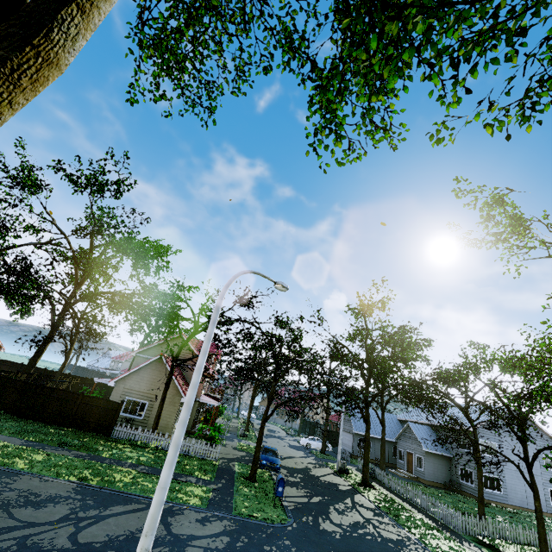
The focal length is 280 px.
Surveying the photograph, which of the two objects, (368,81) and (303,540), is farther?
(303,540)

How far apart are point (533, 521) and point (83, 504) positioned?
112 ft

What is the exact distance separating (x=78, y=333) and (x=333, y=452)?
36913mm

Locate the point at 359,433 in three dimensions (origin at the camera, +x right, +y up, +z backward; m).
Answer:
(11.50, -21.74, -38.12)

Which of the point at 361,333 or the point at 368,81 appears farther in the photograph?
the point at 361,333

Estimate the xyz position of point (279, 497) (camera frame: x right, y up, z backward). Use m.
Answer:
(0.23, -13.08, -16.31)

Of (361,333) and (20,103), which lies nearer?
(20,103)

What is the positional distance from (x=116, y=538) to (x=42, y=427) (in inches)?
564

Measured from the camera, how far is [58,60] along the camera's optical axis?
482cm

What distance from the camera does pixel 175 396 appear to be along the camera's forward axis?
2477 cm

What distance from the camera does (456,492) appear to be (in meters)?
29.4

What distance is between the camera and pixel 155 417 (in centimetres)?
2159

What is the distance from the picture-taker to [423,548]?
13680mm

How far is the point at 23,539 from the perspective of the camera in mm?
7934

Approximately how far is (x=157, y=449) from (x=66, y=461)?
6.73 meters

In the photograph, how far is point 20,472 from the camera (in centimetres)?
1211

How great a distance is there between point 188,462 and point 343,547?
1083cm

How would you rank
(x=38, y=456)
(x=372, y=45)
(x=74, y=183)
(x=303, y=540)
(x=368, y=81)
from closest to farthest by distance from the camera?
(x=372, y=45), (x=368, y=81), (x=303, y=540), (x=38, y=456), (x=74, y=183)

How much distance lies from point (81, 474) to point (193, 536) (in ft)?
22.3

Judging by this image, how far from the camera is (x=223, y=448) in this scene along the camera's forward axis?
83.9ft

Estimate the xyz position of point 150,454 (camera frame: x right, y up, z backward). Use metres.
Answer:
(-8.13, -11.60, -17.89)

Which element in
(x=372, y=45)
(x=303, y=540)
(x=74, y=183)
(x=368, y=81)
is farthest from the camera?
(x=74, y=183)

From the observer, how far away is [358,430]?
38344 mm
